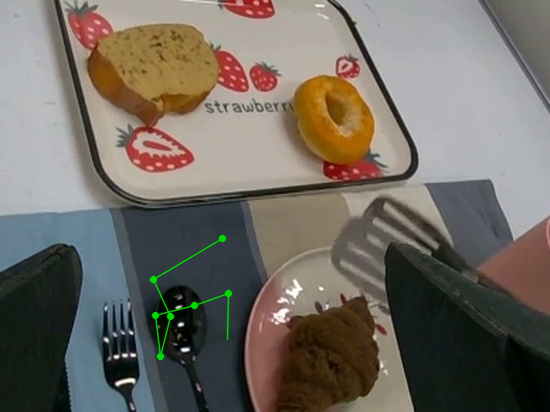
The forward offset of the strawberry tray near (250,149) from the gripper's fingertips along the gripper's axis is twenty-eight centimetres.
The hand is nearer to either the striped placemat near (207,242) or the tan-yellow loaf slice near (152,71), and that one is the striped placemat.
